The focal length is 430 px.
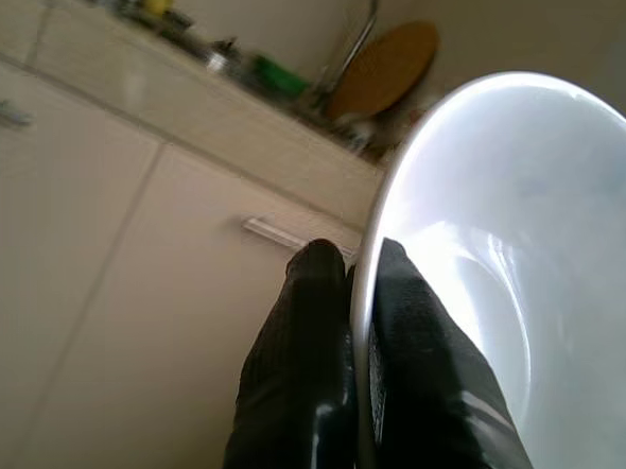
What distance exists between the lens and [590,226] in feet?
0.46

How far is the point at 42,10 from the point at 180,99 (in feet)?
0.49

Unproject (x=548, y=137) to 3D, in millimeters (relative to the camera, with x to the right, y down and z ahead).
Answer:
(66, -27, 121)

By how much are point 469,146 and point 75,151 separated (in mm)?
496

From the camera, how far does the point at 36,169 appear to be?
1.604 feet

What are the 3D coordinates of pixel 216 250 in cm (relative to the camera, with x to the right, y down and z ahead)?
(-13.1, 2.2, 58.9)

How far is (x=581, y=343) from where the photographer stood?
0.15 meters

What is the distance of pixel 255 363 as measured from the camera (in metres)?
0.06

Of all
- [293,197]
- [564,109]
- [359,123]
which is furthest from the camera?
[359,123]

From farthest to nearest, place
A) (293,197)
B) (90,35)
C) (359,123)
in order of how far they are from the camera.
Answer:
(359,123)
(293,197)
(90,35)

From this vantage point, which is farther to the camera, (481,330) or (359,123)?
(359,123)

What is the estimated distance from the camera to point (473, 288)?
0.14 metres

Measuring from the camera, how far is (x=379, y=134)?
0.81 m

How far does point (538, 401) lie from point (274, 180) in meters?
0.45

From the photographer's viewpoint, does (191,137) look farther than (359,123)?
No

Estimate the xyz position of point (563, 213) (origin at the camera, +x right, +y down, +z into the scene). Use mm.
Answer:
(81, -7, 140)

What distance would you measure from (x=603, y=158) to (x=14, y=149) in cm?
54.8

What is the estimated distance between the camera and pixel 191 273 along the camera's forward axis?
0.60 meters

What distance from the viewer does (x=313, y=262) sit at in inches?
3.01

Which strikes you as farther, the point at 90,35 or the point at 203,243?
the point at 203,243

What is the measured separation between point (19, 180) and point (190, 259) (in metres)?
0.22

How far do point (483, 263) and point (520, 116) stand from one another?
0.165ft

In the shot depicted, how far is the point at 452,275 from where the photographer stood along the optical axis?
0.14 meters
